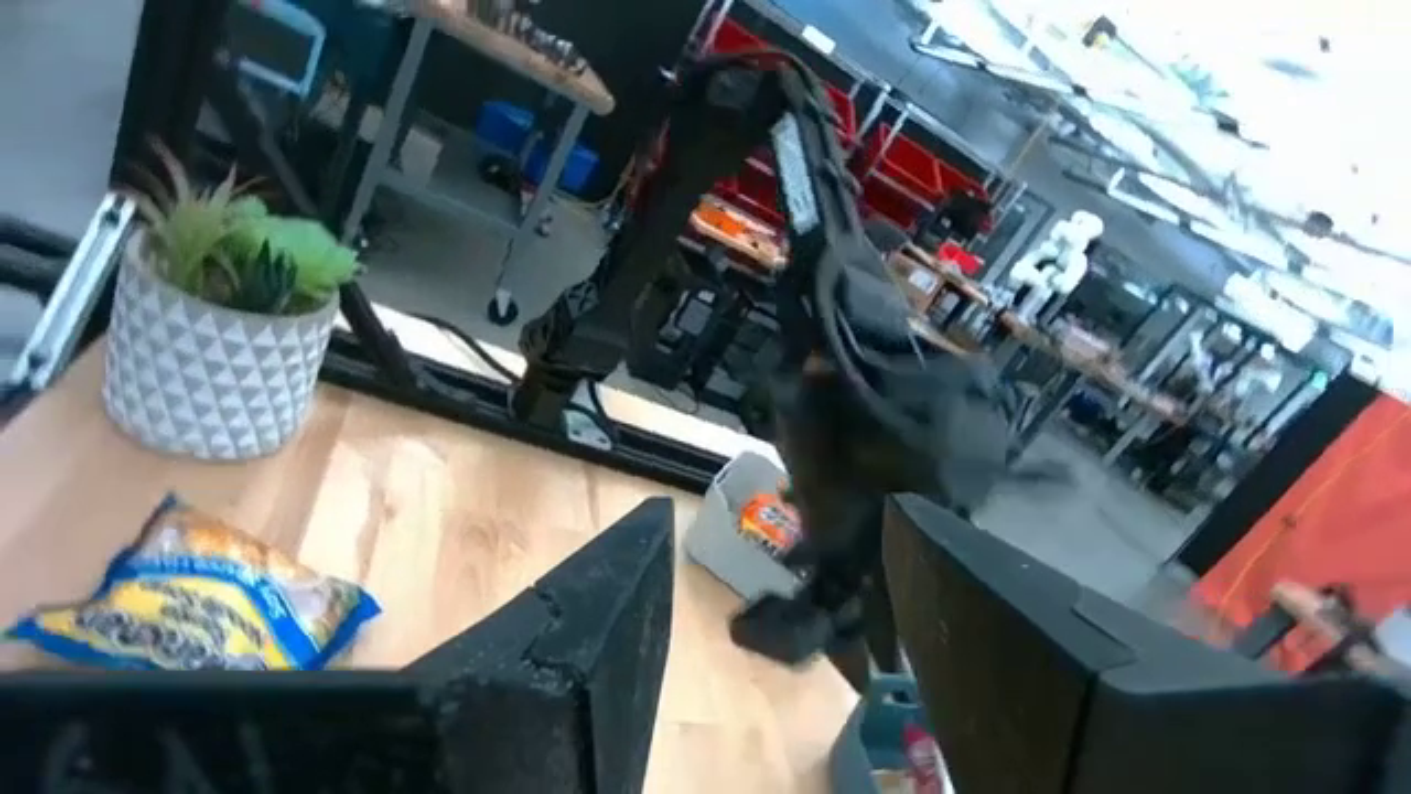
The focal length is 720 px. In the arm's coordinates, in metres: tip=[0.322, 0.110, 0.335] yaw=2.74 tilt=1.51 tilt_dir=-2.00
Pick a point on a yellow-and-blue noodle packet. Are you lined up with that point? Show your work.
Yellow-and-blue noodle packet: pixel (203, 605)
Where the gripper would land if lowered vertically: below the picture
Gap right in the picture ≈ -0.162 m
Gap up in the picture ≈ 0.198 m
Picture right, in the arm's axes = (cos(yaw), sin(yaw)) = (cos(2.74), sin(2.74)) = (-0.920, 0.391)
Picture up, in the arm's axes = (-sin(yaw), cos(yaw)) = (-0.391, -0.920)
Move = gap right × picture right + gap up × picture up = -0.162 × (-0.920, 0.391) + 0.198 × (-0.391, -0.920) = (0.072, -0.246) m
New position = tip + move = (0.322, 0.110) + (0.072, -0.246) = (0.394, -0.136) m
Distance to move = √(0.072² + (-0.246)²) = 0.256 m
Lined up (within 0.02 m)? 0.256 ≥ 0.02, so no
